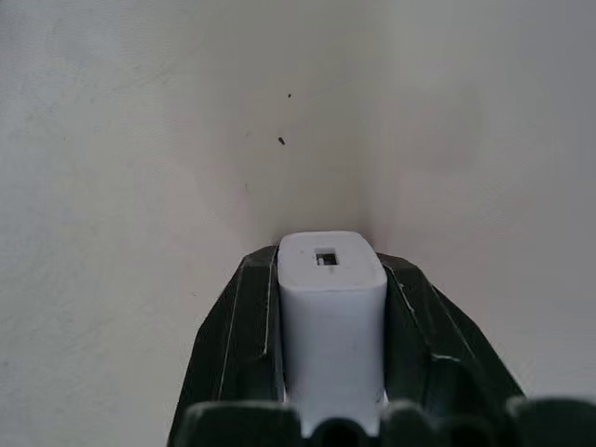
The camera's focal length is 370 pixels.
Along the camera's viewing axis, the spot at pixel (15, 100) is 92mm out.
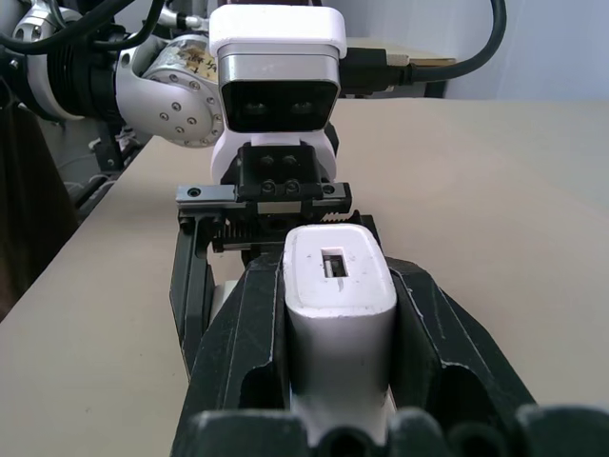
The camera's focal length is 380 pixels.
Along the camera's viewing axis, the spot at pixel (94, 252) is 241mm out.
